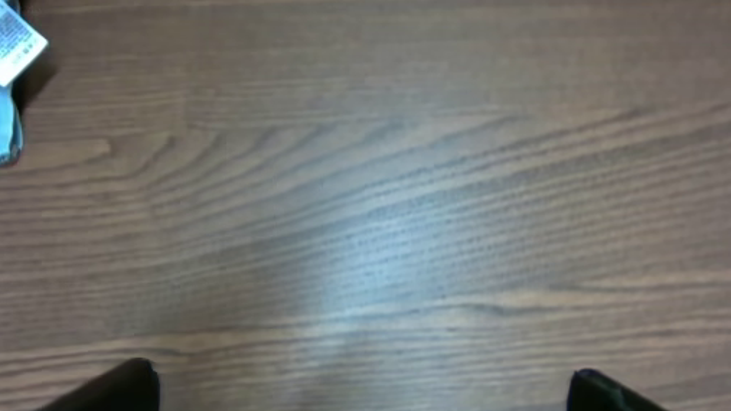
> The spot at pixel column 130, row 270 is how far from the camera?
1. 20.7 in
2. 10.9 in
2. 10.9 in
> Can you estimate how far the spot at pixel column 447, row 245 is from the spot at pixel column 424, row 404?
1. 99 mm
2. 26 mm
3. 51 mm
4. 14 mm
1. 99 mm
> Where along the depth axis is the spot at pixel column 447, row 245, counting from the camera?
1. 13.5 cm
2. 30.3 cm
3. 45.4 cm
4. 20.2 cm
2. 30.3 cm
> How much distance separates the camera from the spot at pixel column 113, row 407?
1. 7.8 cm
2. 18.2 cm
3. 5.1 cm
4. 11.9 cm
1. 7.8 cm
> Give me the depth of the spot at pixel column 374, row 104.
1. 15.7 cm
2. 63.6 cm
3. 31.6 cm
3. 31.6 cm
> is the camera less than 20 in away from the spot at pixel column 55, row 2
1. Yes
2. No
1. Yes
